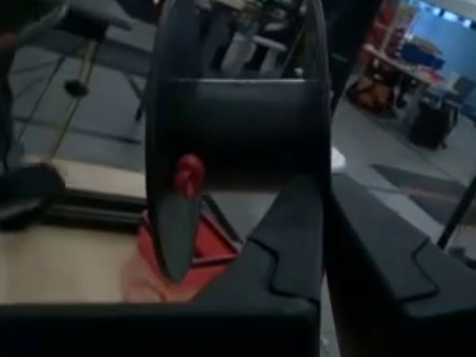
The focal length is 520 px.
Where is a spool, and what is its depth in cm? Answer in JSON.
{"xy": [245, 123], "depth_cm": 12.0}
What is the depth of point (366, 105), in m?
5.668
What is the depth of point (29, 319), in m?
0.035
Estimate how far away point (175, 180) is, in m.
0.118
